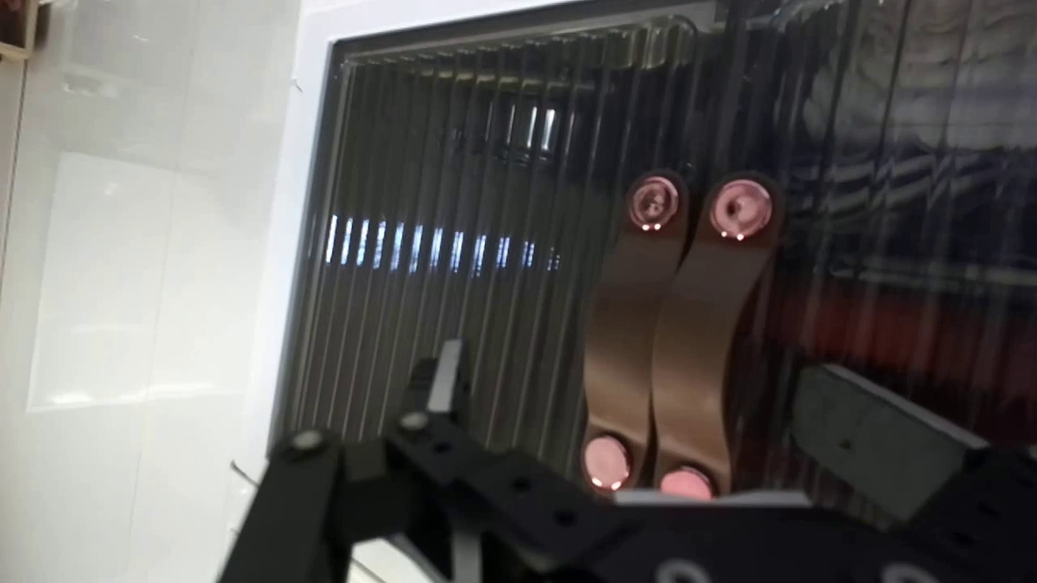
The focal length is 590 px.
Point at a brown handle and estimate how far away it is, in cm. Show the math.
Pixel: (743, 213)
Edge pixels: (681, 467), (739, 174)
Span in the image = √((739 - 681)² + (467 - 174)²) = 299 px
Physical span ≈ 7.7 cm
Depth = focal length × physical span / span in the image = 590 × 7.7 / 299 = 15.2 cm
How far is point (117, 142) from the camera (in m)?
1.296
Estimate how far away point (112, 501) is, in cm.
117.0
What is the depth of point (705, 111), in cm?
16.3
